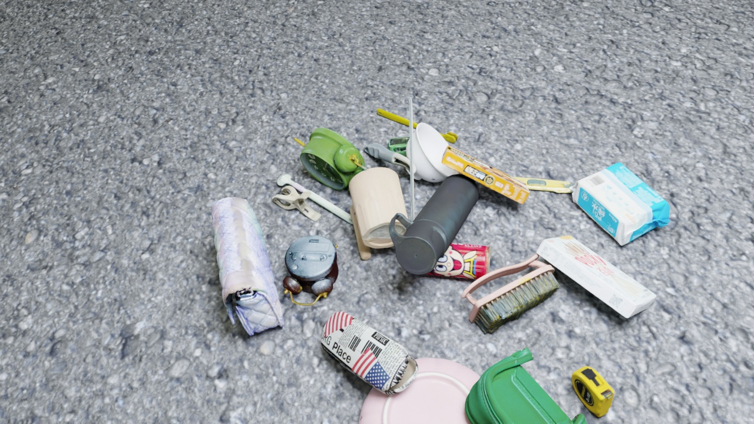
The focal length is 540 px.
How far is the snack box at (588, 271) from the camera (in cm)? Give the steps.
Edges: (544, 239), (644, 309)
True size parallel to the image plane ≈ 17.9 cm
Size in the image = √((644 - 544)² + (309 - 239)²) = 122 px
Depth = focal length · true size / size in the image = 540 · 17.9 / 122 = 79.2 cm
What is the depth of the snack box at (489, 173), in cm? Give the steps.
Edges: (443, 154), (528, 196)
True size parallel to the image plane ≈ 16.0 cm
Size in the image = √((528 - 443)² + (196 - 154)²) = 95 px
Depth = focal length · true size / size in the image = 540 · 16.0 / 95 = 90.9 cm
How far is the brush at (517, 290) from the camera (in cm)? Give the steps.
Edges: (469, 320), (554, 269)
True size parallel to the image plane ≈ 14.5 cm
Size in the image = √((554 - 469)² + (320 - 269)²) = 99 px
Depth = focal length · true size / size in the image = 540 · 14.5 / 99 = 79.1 cm
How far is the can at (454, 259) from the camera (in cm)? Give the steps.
Edges: (426, 274), (489, 247)
True size parallel to the image plane ≈ 10.6 cm
Size in the image = √((489 - 426)² + (274 - 247)²) = 69 px
Depth = focal length · true size / size in the image = 540 · 10.6 / 69 = 83.0 cm
